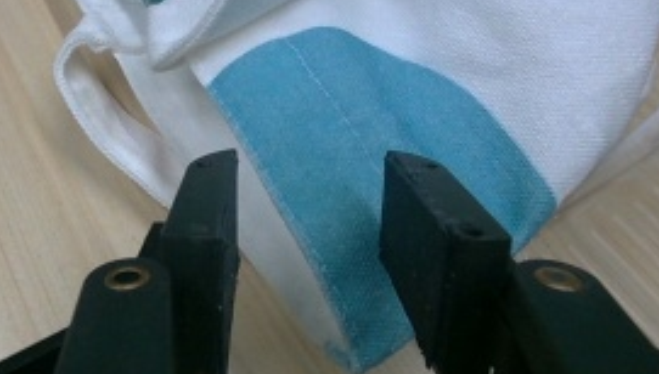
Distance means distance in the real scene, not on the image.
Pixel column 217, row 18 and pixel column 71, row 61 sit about 5.5 centimeters from each other.
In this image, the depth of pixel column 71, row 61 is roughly 16.5 centimeters.
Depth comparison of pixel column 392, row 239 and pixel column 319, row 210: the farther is pixel column 319, row 210.
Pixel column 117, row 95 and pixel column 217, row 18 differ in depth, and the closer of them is pixel column 217, row 18.
